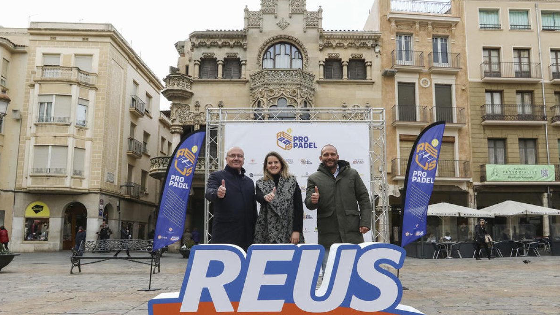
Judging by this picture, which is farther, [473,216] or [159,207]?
[473,216]

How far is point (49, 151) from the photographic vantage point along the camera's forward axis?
25.4 metres

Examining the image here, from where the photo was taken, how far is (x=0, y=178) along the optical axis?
25521 millimetres

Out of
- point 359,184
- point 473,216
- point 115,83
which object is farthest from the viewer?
point 115,83

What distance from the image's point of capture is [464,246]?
66.0ft

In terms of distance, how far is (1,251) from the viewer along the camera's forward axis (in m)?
12.2

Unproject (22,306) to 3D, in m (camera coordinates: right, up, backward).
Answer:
(-3.90, -2.25, -6.78)

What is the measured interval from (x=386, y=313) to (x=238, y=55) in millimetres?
22676

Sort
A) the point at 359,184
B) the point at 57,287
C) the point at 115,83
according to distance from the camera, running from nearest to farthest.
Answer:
the point at 359,184 < the point at 57,287 < the point at 115,83

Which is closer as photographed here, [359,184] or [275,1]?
[359,184]

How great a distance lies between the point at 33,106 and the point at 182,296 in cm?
2609

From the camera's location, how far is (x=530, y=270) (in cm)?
1317

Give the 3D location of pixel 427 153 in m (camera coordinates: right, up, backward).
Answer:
(3.42, 0.09, -10.40)

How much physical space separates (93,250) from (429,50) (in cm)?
2171

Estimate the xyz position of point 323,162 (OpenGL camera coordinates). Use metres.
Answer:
(0.55, -0.07, -5.74)

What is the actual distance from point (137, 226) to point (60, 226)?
6319 mm

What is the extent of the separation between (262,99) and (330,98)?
13.4ft

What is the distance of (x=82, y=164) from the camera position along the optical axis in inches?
1028

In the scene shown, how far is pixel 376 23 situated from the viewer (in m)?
27.3

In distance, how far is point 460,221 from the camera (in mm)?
26609

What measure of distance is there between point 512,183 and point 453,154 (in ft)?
11.6

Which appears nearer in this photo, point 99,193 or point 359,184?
point 359,184

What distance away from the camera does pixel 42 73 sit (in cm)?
2609
